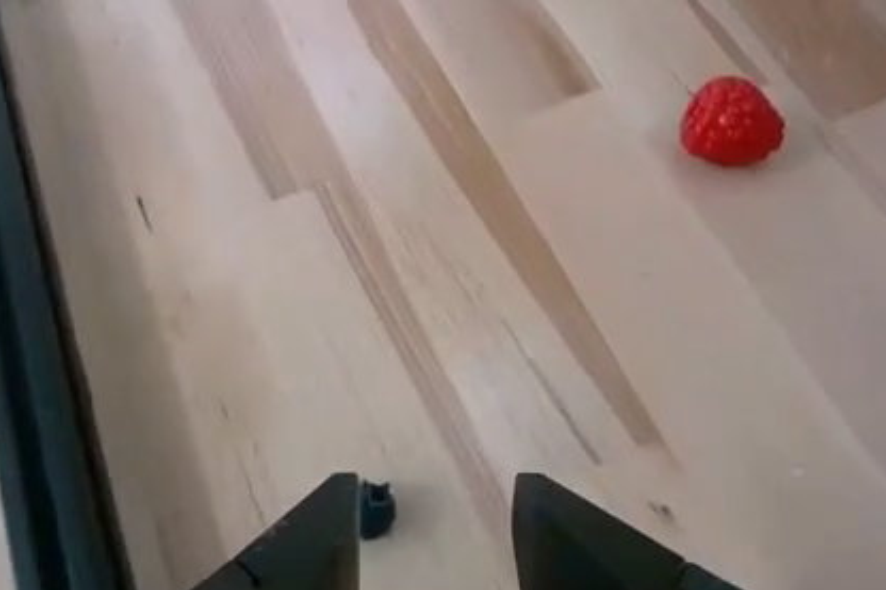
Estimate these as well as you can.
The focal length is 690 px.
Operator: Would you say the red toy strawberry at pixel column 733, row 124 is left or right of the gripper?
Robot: right
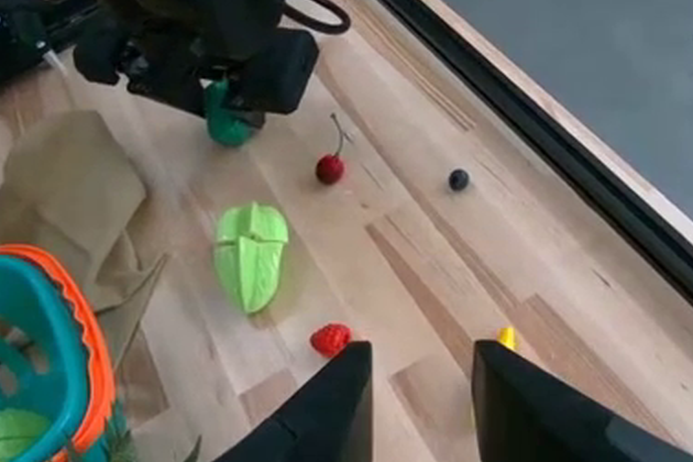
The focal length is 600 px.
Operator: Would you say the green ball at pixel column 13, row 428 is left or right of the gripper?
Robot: left
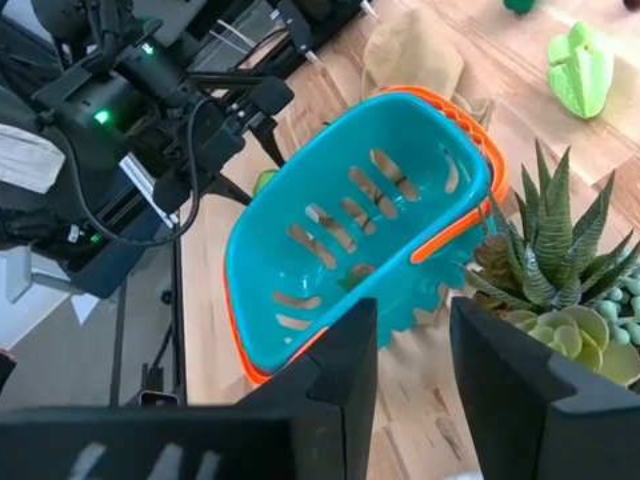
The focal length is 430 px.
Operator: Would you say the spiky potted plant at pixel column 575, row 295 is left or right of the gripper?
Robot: right
